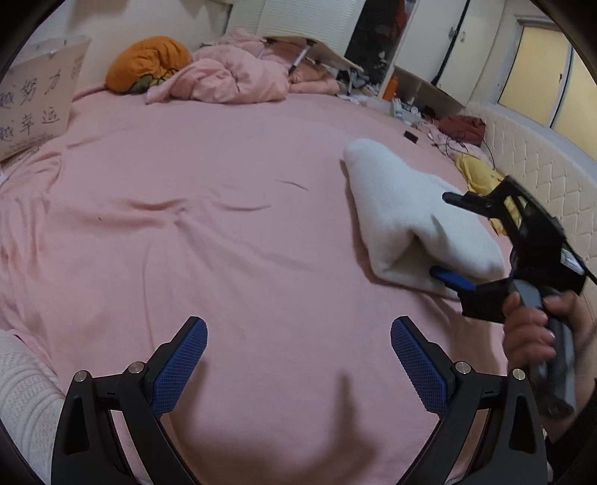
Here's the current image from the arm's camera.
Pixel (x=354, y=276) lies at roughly 23cm from the camera.
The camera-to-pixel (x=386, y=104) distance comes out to 131cm.
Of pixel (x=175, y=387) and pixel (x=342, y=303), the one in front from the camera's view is pixel (x=175, y=387).
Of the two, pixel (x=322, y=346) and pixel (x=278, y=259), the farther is pixel (x=278, y=259).
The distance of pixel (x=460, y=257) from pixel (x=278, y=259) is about 20cm.
